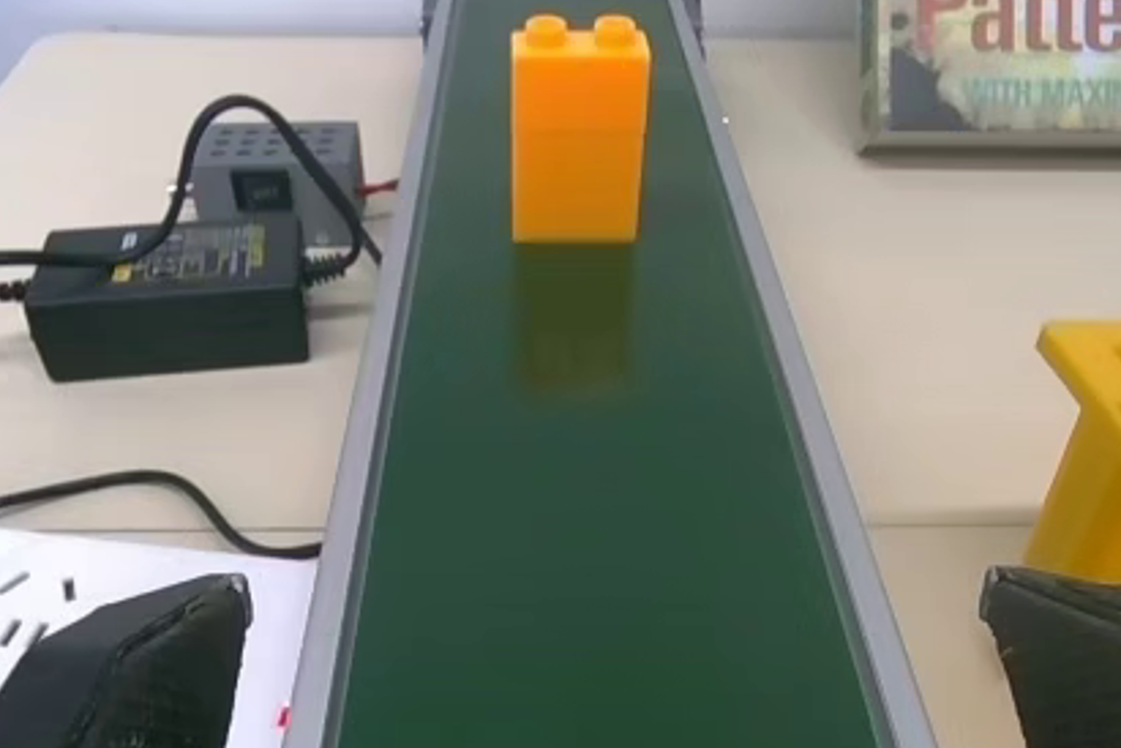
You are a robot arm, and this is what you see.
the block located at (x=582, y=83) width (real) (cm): 3.1
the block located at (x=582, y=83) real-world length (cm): 4.9
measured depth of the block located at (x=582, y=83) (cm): 24.6
